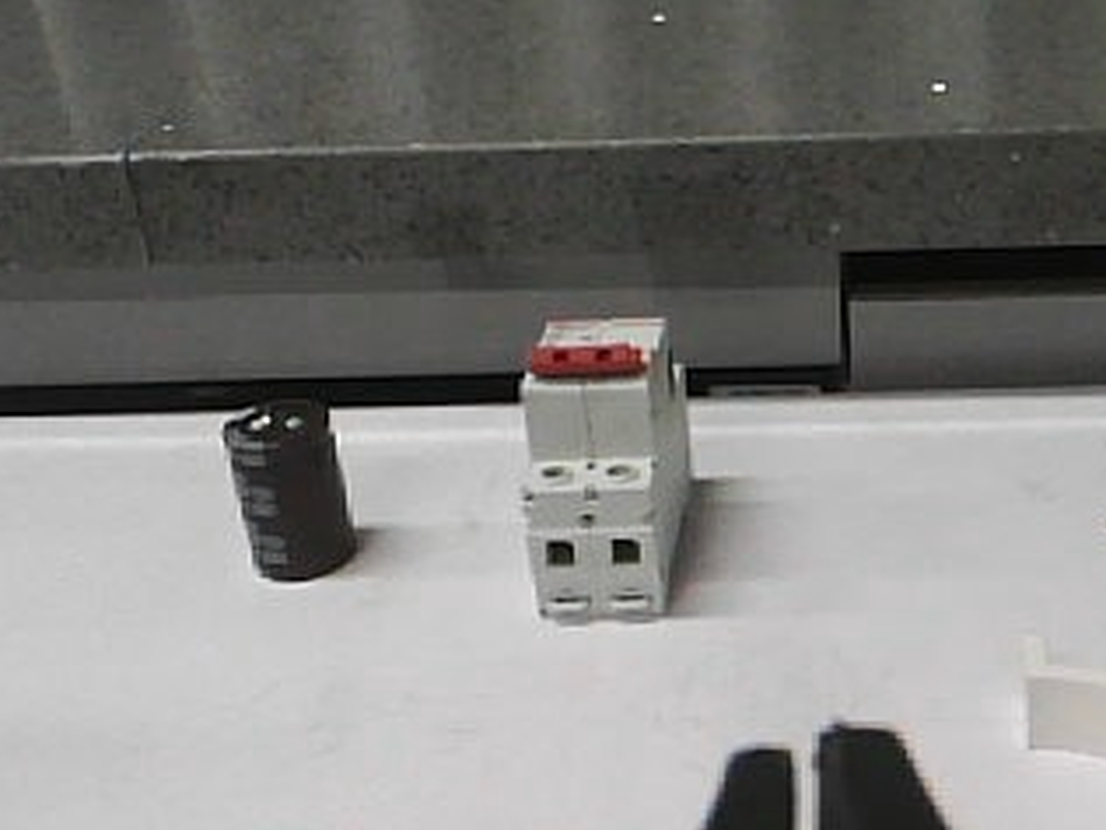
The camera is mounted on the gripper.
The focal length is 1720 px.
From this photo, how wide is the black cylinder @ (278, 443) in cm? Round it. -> 3
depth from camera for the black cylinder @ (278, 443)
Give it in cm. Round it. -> 49
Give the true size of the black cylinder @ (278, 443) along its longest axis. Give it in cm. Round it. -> 5
